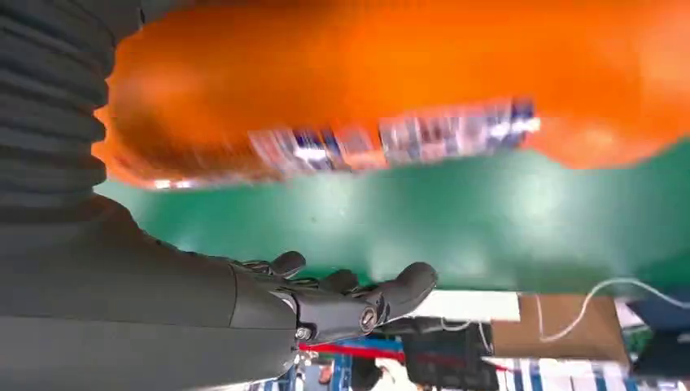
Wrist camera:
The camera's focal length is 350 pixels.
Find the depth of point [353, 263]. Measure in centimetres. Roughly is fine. Around 53 centimetres.
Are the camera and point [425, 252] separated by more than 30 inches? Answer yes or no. no
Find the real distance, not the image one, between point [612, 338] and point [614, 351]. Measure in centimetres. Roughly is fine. About 2 centimetres, straight-line.
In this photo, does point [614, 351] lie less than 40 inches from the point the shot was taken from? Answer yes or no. yes
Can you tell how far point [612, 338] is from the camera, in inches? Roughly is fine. It's roughly 22 inches from the lens.
